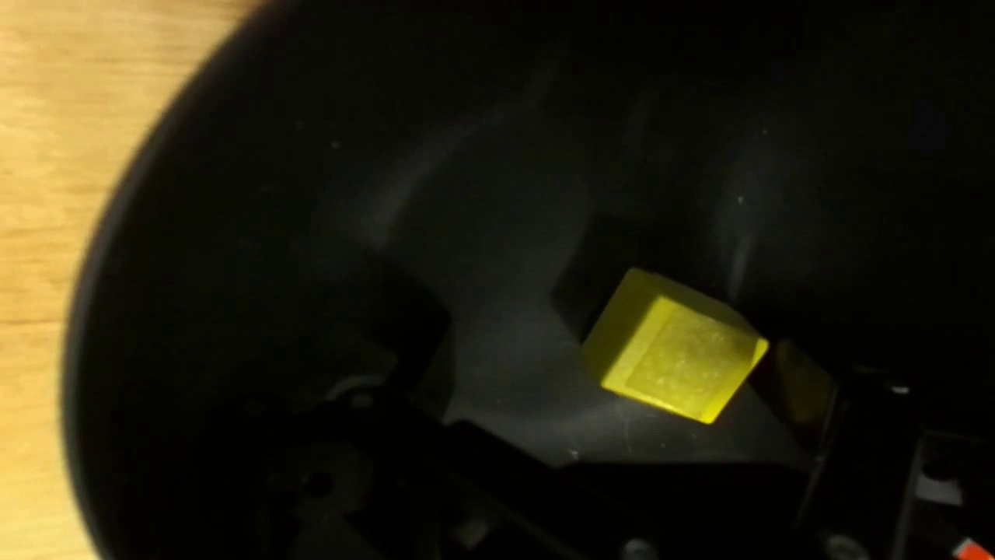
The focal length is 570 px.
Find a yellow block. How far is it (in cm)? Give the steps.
Location: (675, 351)
Endpoints: (600, 317), (743, 381)
Size in the image = √((743 - 600)² + (381 - 317)²) = 157 px
Real size ≈ 3.9 cm
Distance from the camera = focal length · real size / size in the image = 570 · 3.9 / 157 = 14.2 cm
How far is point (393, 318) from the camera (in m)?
0.141
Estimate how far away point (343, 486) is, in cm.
11.4
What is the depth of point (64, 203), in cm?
12.1
